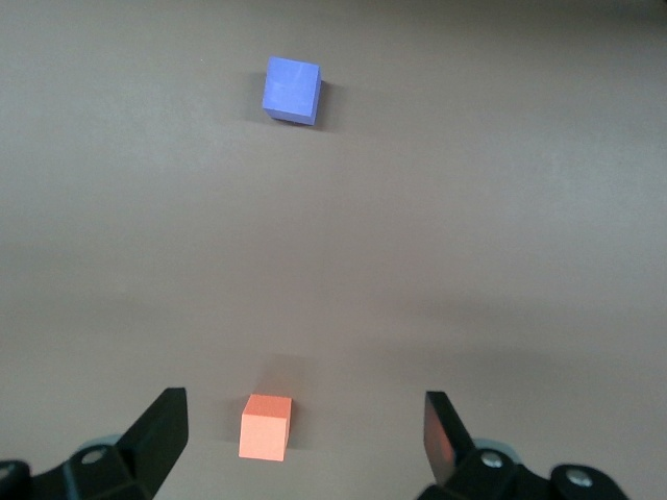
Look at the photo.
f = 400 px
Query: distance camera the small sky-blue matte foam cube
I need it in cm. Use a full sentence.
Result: By my estimate, the small sky-blue matte foam cube is 47.1 cm from the camera.
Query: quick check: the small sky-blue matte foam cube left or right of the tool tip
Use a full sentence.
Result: Aligning the TCP with the small sky-blue matte foam cube requires a shift to the left.
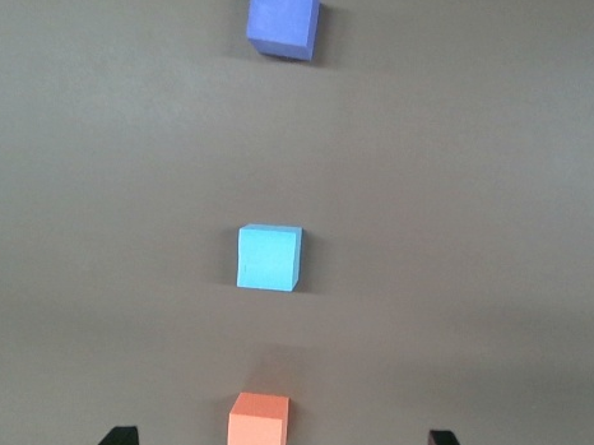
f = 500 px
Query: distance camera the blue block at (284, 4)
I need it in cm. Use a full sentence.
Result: By my estimate, the blue block at (284, 4) is 46.4 cm from the camera.
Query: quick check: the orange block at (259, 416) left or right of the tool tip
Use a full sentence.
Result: Aligning the TCP with the orange block at (259, 416) requires a shift to the left.
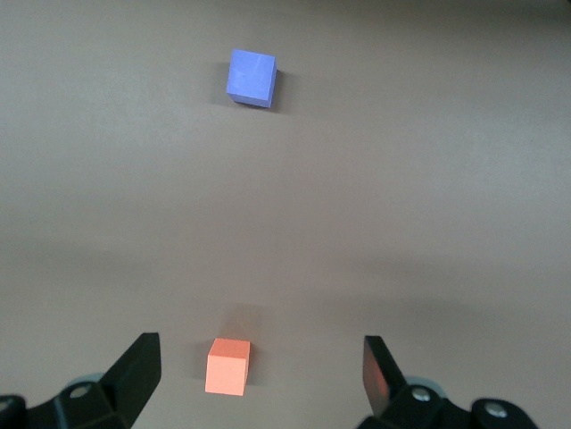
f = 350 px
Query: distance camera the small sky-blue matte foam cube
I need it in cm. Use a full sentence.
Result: By my estimate, the small sky-blue matte foam cube is 47.3 cm from the camera.
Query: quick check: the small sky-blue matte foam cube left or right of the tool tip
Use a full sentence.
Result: Aligning the TCP with the small sky-blue matte foam cube requires a shift to the left.
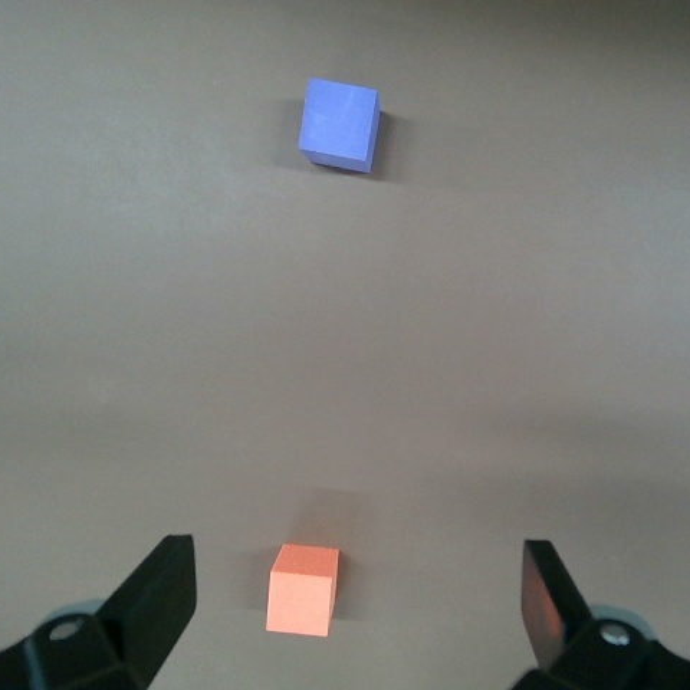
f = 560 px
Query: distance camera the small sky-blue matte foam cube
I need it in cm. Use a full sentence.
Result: By my estimate, the small sky-blue matte foam cube is 47.1 cm from the camera.
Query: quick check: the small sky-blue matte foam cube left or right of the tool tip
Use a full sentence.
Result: Aligning the TCP with the small sky-blue matte foam cube requires a shift to the left.
